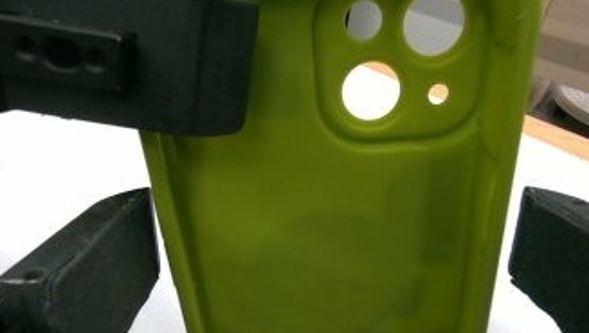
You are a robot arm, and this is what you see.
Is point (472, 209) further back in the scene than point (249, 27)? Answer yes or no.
Yes
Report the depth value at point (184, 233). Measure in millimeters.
97
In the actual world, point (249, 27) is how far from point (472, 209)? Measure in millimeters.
69
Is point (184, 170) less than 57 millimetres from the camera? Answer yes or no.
No
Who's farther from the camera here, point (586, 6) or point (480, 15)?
point (586, 6)
